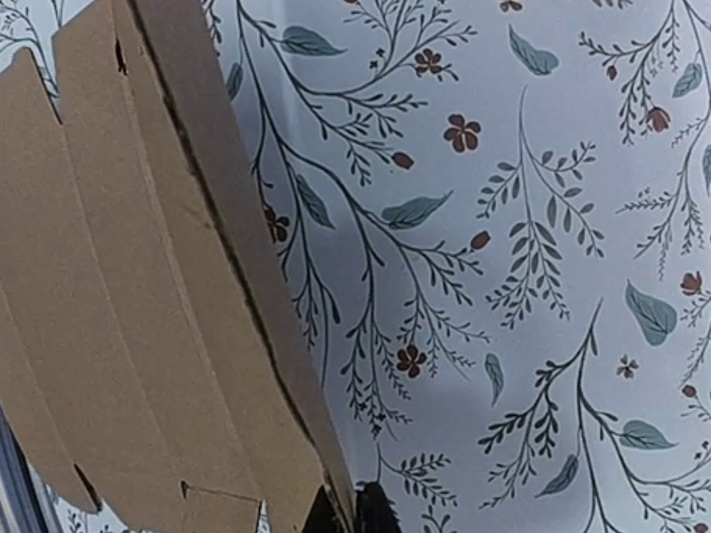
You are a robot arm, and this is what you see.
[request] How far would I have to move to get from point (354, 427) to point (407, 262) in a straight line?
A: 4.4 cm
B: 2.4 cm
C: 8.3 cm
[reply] C: 8.3 cm
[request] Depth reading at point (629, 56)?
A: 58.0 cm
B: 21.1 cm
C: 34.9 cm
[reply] B: 21.1 cm
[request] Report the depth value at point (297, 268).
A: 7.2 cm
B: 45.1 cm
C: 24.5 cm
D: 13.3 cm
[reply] C: 24.5 cm
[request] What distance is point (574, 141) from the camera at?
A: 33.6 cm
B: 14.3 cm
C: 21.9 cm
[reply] C: 21.9 cm
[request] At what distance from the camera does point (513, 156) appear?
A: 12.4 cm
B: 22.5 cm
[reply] B: 22.5 cm
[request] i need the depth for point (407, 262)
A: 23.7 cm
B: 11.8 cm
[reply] A: 23.7 cm
